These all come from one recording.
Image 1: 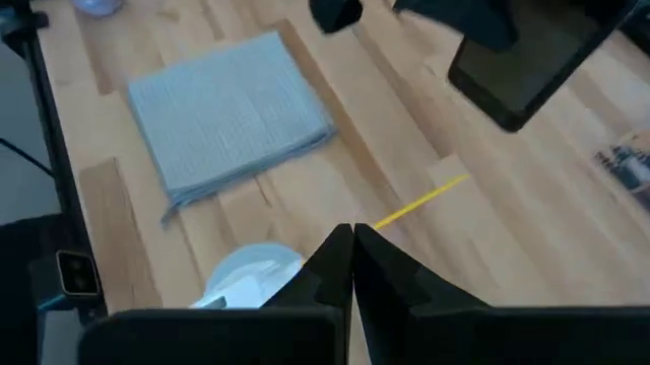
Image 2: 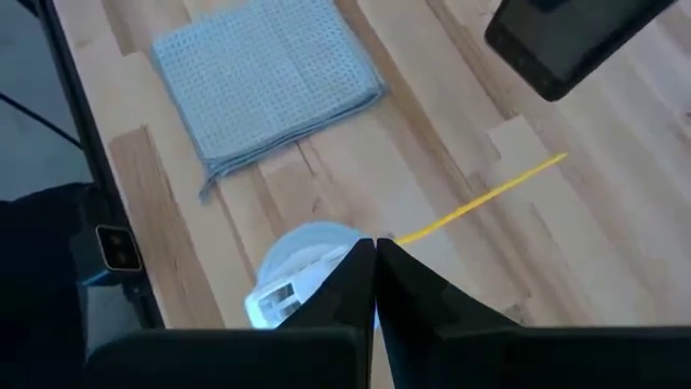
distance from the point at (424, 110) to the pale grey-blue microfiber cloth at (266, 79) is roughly 0.167 m
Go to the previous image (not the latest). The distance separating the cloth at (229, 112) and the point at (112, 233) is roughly 0.182 m.
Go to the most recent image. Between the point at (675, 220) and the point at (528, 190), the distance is 0.130 m.
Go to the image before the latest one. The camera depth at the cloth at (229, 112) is 0.392 m.
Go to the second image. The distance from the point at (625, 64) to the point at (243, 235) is 0.414 m.
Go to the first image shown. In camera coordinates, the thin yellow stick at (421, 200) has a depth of 0.354 m.
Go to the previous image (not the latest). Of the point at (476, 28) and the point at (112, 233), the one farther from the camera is the point at (112, 233).
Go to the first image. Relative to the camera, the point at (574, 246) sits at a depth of 0.337 m.
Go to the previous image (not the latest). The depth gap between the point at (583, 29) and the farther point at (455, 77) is 0.089 m.
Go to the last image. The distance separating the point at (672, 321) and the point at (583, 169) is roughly 0.147 m.
